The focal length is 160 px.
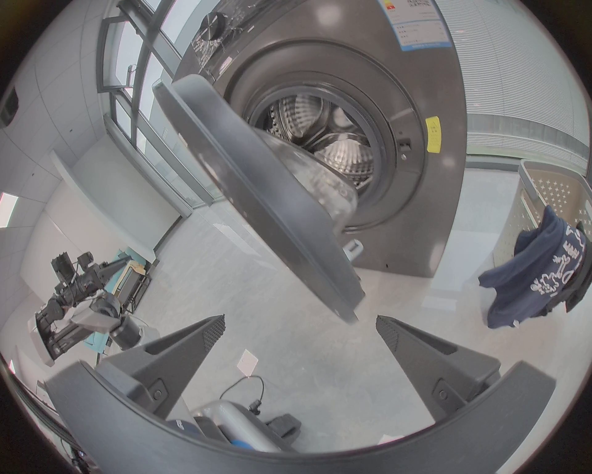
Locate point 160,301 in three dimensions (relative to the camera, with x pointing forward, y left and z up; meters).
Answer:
(1.324, 1.452, -0.692)

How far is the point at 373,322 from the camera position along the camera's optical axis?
458 millimetres

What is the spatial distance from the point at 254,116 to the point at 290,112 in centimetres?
33.8

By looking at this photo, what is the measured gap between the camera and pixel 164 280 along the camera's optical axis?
1.61 m

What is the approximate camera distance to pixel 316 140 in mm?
568

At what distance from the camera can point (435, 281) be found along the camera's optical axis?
425mm

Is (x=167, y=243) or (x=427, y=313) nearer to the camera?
(x=427, y=313)

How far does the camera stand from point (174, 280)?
1.43 meters

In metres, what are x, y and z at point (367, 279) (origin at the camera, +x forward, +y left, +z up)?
(0.565, -0.272, -0.162)

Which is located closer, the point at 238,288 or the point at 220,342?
the point at 220,342

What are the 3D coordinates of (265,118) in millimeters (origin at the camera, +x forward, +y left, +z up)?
(300, 68, 261)

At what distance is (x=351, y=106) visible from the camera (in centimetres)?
19.3

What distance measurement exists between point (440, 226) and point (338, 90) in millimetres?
326

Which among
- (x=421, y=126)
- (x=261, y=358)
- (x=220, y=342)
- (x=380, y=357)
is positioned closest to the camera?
(x=421, y=126)

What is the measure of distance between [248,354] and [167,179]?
141.76 inches

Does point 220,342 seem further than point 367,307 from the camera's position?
Yes

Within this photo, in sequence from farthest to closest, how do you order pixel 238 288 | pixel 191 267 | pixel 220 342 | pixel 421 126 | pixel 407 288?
pixel 191 267, pixel 238 288, pixel 220 342, pixel 407 288, pixel 421 126

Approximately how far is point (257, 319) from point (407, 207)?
722 mm

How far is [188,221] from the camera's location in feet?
9.02

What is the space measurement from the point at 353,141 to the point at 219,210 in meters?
2.00

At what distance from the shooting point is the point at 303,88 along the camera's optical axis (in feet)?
0.65

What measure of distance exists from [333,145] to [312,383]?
2.784ft

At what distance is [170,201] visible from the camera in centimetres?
283.3
